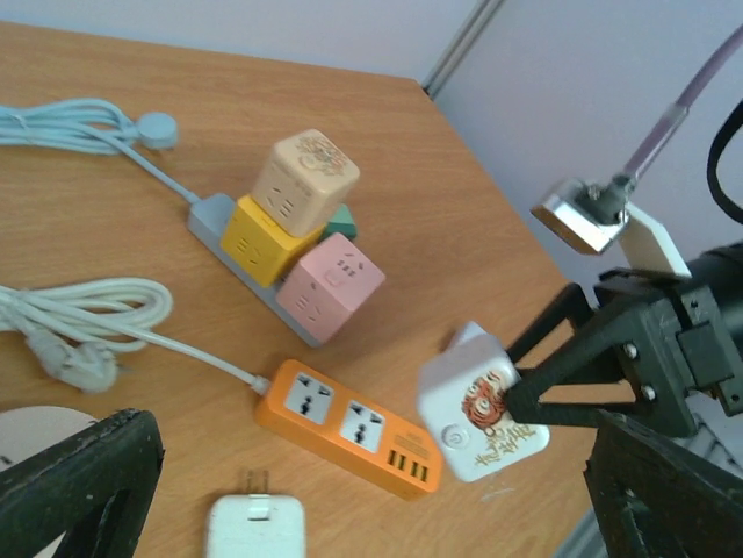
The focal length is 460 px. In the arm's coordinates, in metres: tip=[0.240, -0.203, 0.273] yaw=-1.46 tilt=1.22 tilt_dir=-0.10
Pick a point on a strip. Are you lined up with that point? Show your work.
Strip: pixel (343, 423)
Spot straight below the gripper: below the picture
Error right in the picture ≈ 0.106 m
Error up in the picture ≈ 0.109 m
Picture right, in the arm's axes = (cos(yaw), sin(yaw)) = (cos(-1.46), sin(-1.46)) = (0.111, -0.994)
Picture up, in the arm's axes = (-sin(yaw), cos(yaw)) = (0.994, 0.111)
Move = error right · picture right + error up · picture up = 0.106 · (0.111, -0.994) + 0.109 · (0.994, 0.111) = (0.120, -0.093) m
Goal = tip + move = (0.240, -0.203) + (0.120, -0.093) = (0.360, -0.296) m
Distance to move = √(0.120² + (-0.093)²) = 0.152 m
Lined up (within 0.02 m)? 0.152 ≥ 0.02, so no
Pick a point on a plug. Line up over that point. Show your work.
Plug: pixel (482, 407)
Spot straight below the gripper: below the picture
Error right in the picture ≈ 0.114 m
Error up in the picture ≈ 0.067 m
Picture right, in the arm's axes = (cos(yaw), sin(yaw)) = (cos(-1.46), sin(-1.46)) = (0.111, -0.994)
Picture up, in the arm's axes = (-sin(yaw), cos(yaw)) = (0.994, 0.111)
Move = error right · picture right + error up · picture up = 0.114 · (0.111, -0.994) + 0.067 · (0.994, 0.111) = (0.079, -0.106) m
Goal = tip + move = (0.240, -0.203) + (0.079, -0.106) = (0.319, -0.309) m
Distance to move = √(0.079² + (-0.106)²) = 0.132 m
Lined up before moving (within 0.02 m)? 0.132 ≥ 0.02, so no
